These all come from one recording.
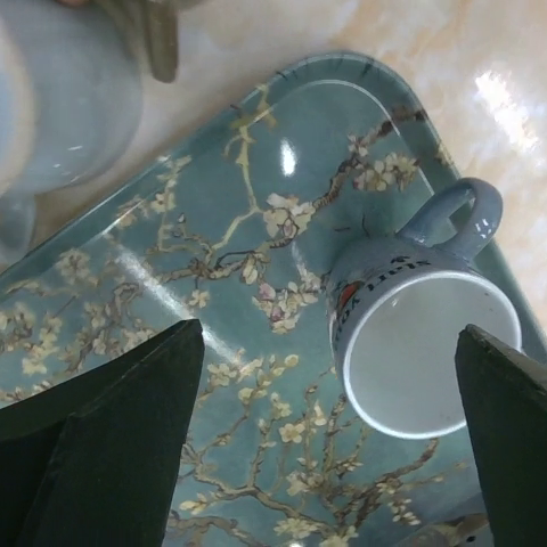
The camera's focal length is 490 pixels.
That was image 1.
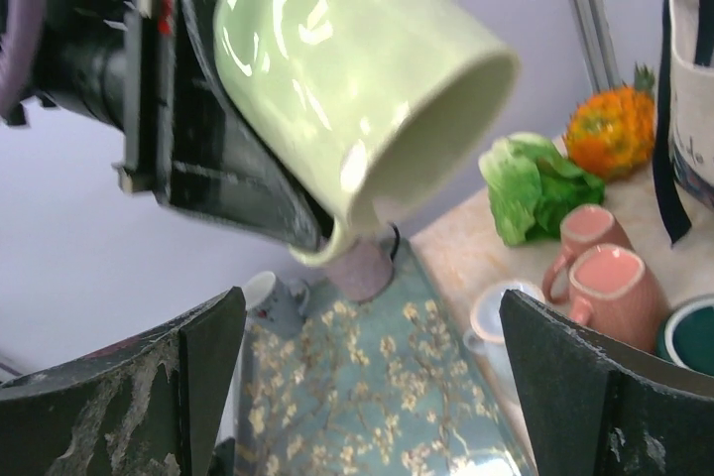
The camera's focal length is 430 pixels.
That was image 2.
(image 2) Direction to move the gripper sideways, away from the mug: left.
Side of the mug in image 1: right.
